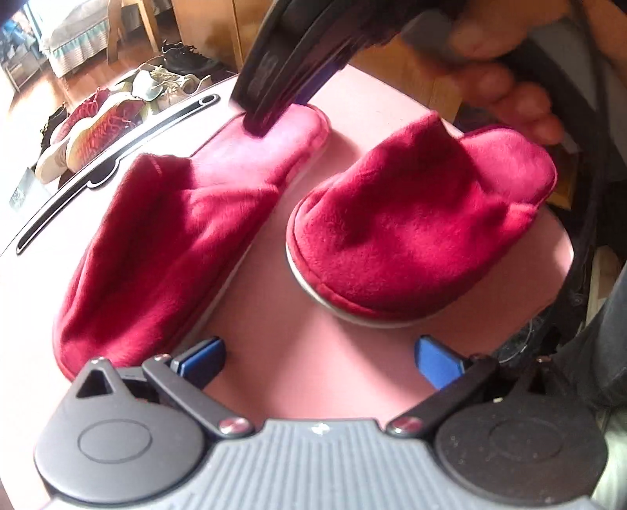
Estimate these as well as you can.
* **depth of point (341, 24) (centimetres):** 6.1
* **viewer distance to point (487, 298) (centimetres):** 15.9
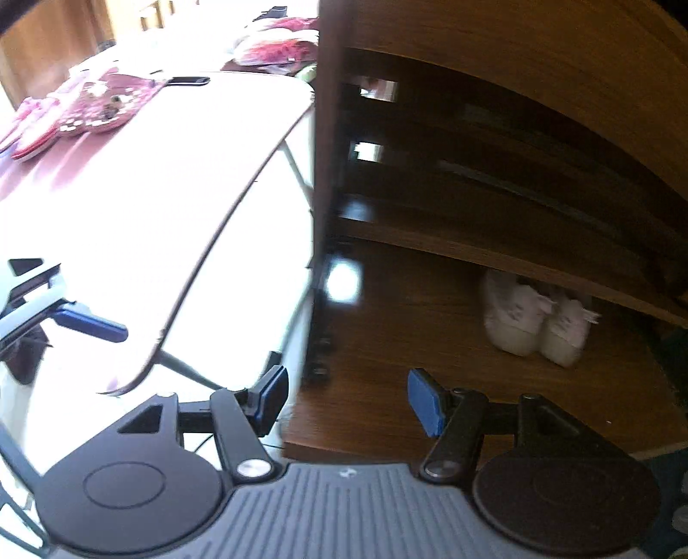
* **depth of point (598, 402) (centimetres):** 26.8
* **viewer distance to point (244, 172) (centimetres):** 25.1
